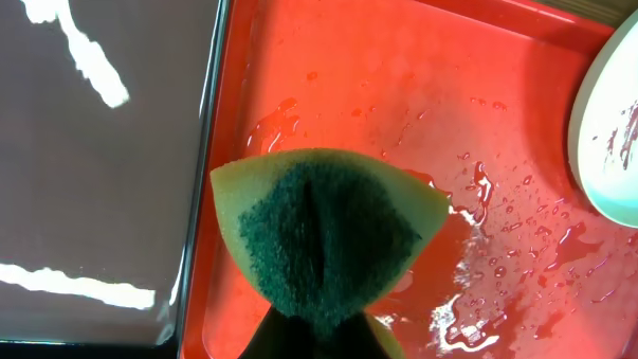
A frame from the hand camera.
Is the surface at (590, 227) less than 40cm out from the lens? yes
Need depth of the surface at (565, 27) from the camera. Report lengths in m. 0.221m
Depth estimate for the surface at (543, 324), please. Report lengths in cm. 29.4cm
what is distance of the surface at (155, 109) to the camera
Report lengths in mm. 194mm
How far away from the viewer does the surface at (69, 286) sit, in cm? 20.9cm
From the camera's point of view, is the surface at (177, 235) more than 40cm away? no
